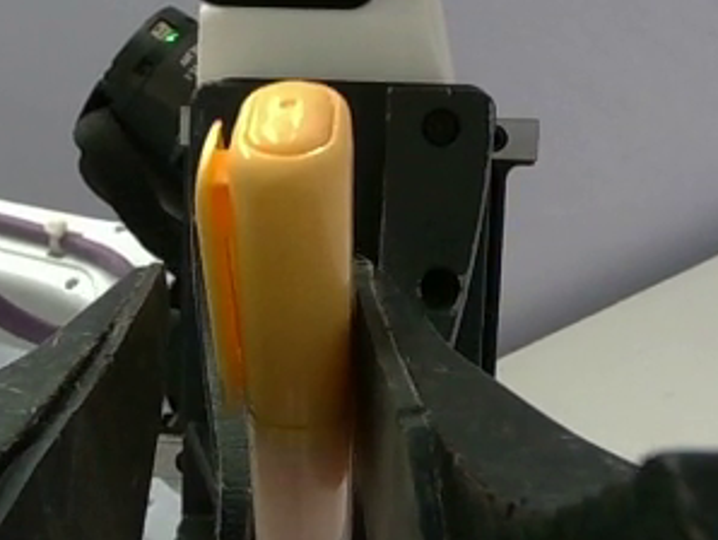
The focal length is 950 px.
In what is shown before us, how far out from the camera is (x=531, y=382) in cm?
79.9

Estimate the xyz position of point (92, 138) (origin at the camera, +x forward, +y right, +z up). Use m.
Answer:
(0.283, -0.082, 0.040)

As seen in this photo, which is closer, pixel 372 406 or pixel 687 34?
pixel 372 406

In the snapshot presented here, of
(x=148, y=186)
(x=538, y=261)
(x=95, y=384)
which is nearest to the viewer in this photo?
(x=95, y=384)

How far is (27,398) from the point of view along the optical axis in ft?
0.298

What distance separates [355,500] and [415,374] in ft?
0.163

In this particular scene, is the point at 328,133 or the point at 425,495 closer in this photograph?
the point at 425,495

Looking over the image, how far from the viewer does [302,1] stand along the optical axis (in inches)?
8.31

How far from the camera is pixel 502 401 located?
94 millimetres

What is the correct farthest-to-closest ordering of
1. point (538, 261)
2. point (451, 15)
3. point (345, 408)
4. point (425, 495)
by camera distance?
point (538, 261) → point (451, 15) → point (345, 408) → point (425, 495)

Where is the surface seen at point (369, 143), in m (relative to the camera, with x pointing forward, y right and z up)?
(0.197, 0.002, 0.027)

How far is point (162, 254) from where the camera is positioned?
0.316m

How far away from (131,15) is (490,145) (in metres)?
0.559

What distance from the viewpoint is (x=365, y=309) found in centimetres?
12.4

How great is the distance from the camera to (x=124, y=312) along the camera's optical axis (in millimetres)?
121

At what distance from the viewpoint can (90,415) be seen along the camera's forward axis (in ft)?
0.325

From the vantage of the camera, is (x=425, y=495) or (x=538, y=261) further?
(x=538, y=261)

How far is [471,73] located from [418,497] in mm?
684

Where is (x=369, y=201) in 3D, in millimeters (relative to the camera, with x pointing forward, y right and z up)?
(196, 2, 14)

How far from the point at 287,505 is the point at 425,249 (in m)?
0.066

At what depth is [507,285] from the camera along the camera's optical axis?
32.89 inches

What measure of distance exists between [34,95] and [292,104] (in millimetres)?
663

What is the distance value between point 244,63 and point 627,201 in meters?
0.634
